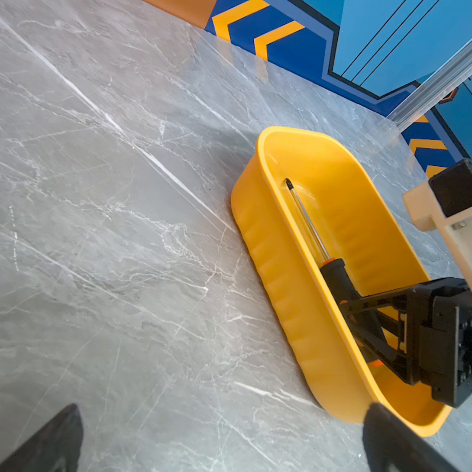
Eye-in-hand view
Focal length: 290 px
the screwdriver sideways distance from gripper: Right by 108 millimetres
gripper advance to level with the screwdriver: 183 millimetres
